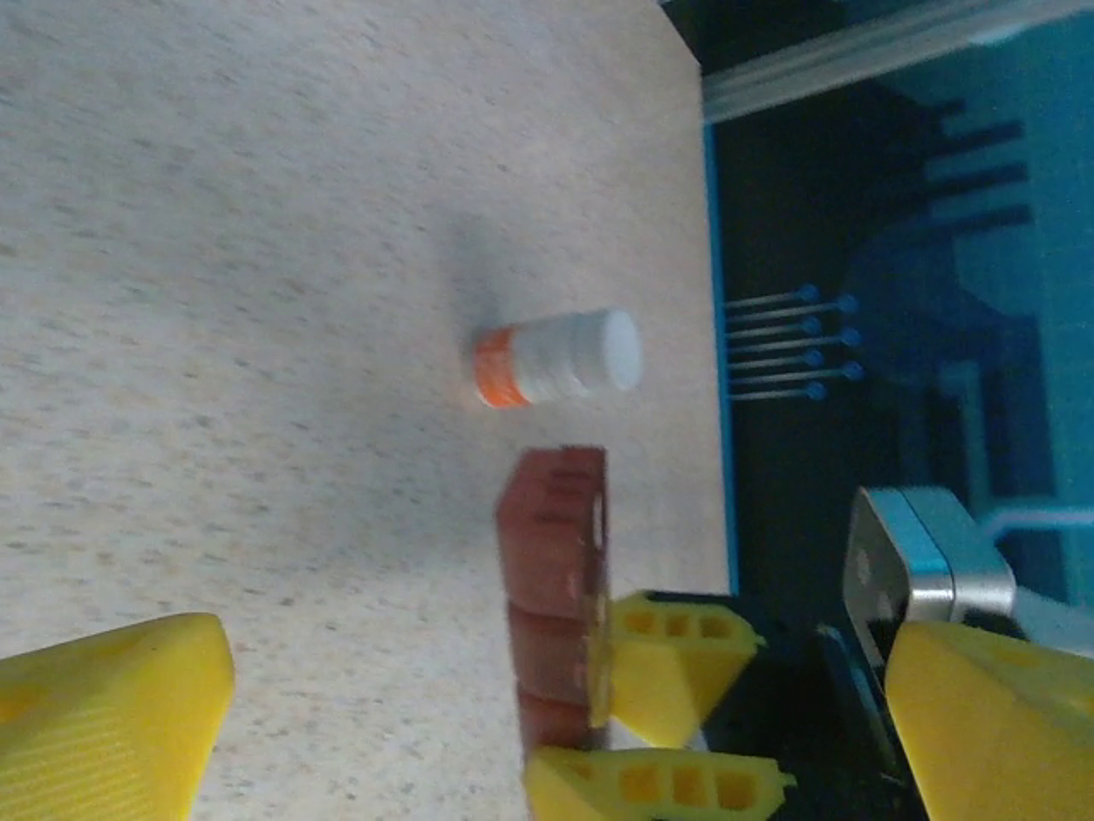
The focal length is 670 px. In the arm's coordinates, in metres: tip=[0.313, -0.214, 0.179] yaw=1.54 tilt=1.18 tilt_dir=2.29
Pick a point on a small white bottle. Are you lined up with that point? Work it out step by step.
Small white bottle: pixel (556, 360)
Going straight down, the gripper lands at: (13, 599)
Offset right in the image ≈ 0.185 m
Offset up in the image ≈ 0.104 m
Image right, in the arm's axes = (cos(yaw), sin(yaw)) = (cos(1.54), sin(1.54)) = (0.031, 1.000)
Image up, in the arm's axes = (-sin(yaw), cos(yaw)) = (-1.000, 0.031)
Move = offset right × image right + offset up × image up = 0.185 × (0.031, 1.000) + 0.104 × (-1.000, 0.031) = (-0.098, 0.188) m
Goal = tip + move = (0.313, -0.214) + (-0.098, 0.188) = (0.215, -0.026) m
Distance to move = √((-0.098)² + 0.188²) = 0.212 m
Lined up (within 0.02 m)? 0.212 ≥ 0.02, so no
